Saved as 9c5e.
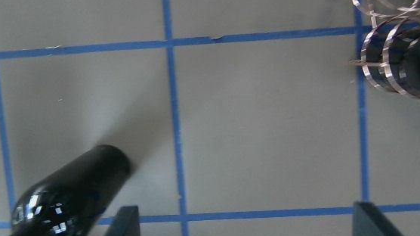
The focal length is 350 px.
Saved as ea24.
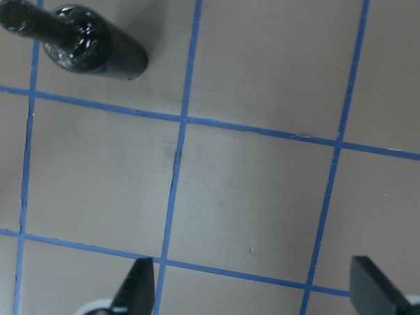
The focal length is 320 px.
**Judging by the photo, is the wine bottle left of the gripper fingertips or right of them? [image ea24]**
Left

